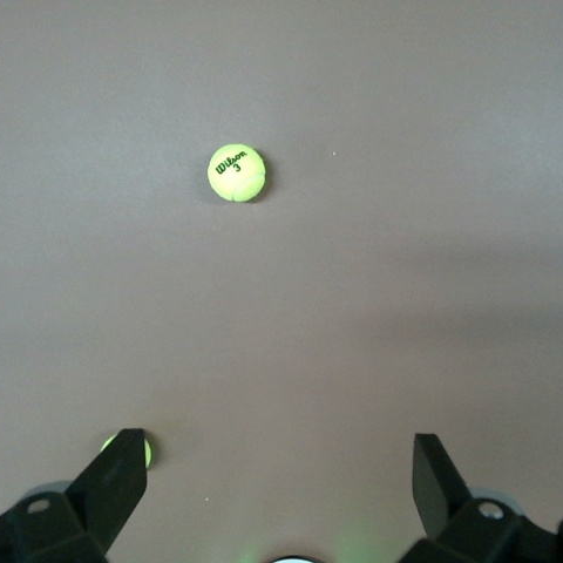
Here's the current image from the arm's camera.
I'm trying to aim at the ball located at column 236, row 167 — tell me the sideways and up/down shift.
A: 7.4 cm left / 16.8 cm up
B: 7.4 cm left / 16.8 cm down
C: 7.4 cm right / 16.8 cm down
D: 7.4 cm right / 16.8 cm up
A
Can you tell how far the ball located at column 236, row 167 is from the camera?
A: 81.0 cm
B: 33.9 cm
C: 52.4 cm
C
